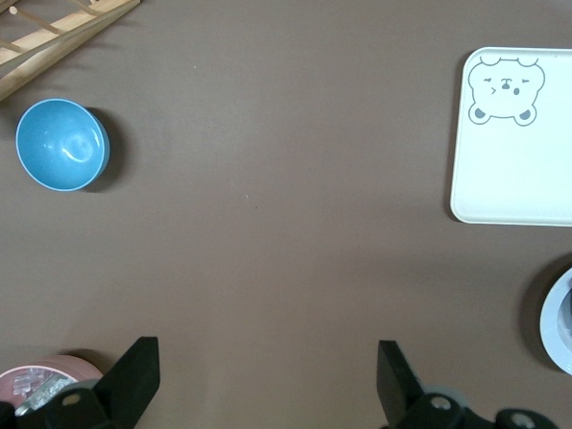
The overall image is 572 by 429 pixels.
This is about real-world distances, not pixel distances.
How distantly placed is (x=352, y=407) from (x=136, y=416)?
608mm

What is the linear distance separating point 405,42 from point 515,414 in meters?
0.57

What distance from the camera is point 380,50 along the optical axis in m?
0.56

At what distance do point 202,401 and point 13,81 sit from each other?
0.61 meters

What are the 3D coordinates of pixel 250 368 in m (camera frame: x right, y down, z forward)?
(-0.061, 0.269, 0.647)

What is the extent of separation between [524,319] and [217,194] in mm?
555

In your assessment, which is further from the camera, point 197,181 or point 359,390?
point 359,390

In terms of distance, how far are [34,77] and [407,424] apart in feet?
2.32

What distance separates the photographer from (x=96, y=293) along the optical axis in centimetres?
64.1

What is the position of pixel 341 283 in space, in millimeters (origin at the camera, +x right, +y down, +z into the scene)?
(92, 115, 618)

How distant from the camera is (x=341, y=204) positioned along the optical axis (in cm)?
60.0

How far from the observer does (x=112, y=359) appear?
0.66 metres

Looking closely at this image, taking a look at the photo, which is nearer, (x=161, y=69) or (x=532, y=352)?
(x=161, y=69)

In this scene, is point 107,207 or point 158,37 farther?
point 107,207

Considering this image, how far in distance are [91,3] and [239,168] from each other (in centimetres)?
33.1

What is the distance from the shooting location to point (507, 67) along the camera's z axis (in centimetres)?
55.6

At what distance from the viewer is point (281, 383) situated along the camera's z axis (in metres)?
0.65

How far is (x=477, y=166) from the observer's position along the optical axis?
0.58 metres

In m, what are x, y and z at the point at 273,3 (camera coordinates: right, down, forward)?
(-0.019, -0.318, 0.561)

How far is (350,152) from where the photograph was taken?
58.8 cm

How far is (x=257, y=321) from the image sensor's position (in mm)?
634
